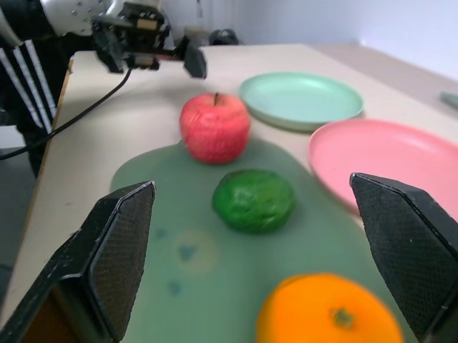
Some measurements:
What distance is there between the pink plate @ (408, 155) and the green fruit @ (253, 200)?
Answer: 9.7 in
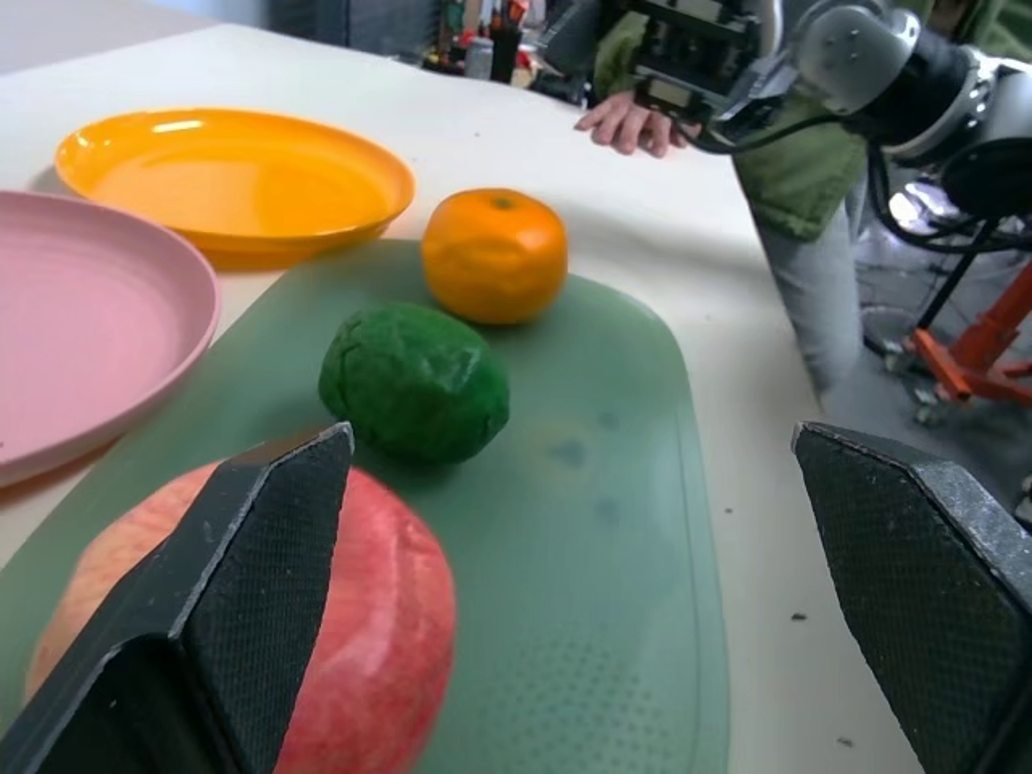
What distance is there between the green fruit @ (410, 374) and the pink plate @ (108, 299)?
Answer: 6.4 in
